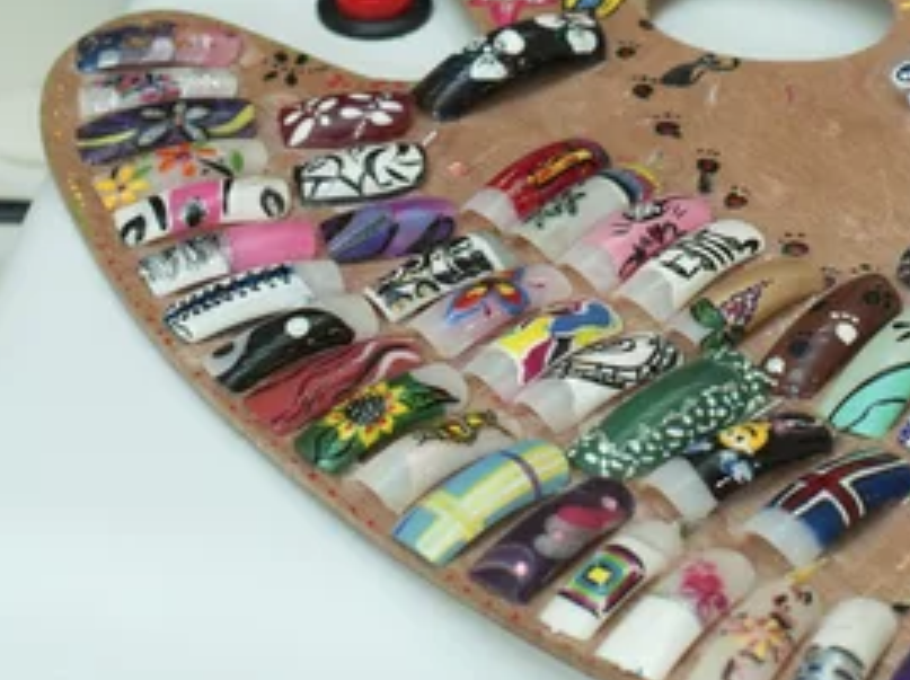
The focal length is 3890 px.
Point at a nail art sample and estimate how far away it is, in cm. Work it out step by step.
Position in the image: (671, 414)
Endpoints: (576, 465), (759, 373)
Apparent size = sqrt((759 - 576)^2 + (465 - 373)^2) = 205 px
Actual size ≈ 3.2 cm
Depth = focal length * actual size / apparent size = 3890 * 3.2 / 205 = 60.7 cm
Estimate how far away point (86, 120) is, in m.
0.666
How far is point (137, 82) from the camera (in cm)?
67.0
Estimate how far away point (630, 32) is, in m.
0.679
